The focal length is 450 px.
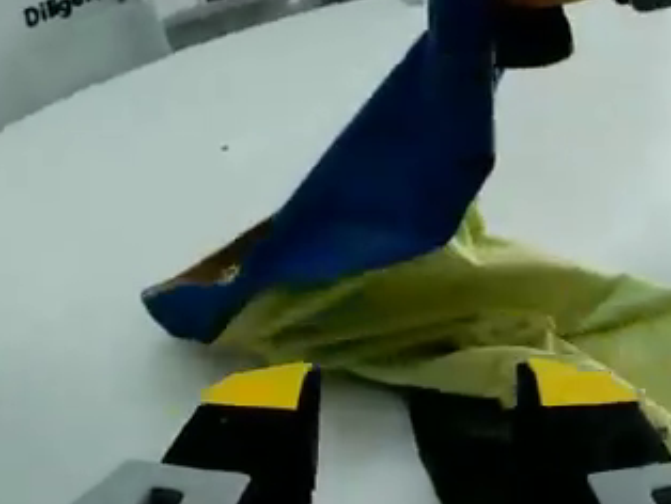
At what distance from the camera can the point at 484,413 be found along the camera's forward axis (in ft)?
0.671

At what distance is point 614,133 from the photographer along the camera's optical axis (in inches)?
15.24

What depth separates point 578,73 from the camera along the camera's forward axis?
1.698 ft

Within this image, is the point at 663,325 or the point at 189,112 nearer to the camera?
the point at 663,325

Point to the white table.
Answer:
(88, 231)

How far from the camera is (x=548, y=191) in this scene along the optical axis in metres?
0.340

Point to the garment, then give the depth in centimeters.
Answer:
(471,306), 22.4 centimeters

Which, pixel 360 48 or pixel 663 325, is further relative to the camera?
pixel 360 48

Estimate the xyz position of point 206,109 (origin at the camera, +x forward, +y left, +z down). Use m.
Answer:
(0.606, 0.189, -0.193)

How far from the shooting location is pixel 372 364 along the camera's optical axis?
0.235m

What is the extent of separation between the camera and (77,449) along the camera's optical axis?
23.1 cm

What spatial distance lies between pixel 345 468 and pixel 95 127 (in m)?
0.662

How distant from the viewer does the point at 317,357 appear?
244mm

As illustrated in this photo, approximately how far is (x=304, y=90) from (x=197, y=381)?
44.8 centimetres

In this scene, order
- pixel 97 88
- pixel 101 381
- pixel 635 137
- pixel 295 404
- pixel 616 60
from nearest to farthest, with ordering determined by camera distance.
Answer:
pixel 295 404, pixel 101 381, pixel 635 137, pixel 616 60, pixel 97 88

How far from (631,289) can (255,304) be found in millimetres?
223

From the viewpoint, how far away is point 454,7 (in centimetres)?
12.3

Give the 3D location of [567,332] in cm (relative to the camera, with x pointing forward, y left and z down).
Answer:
(23.0, -12.7, 5.0)

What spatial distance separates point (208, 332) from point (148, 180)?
0.922 ft
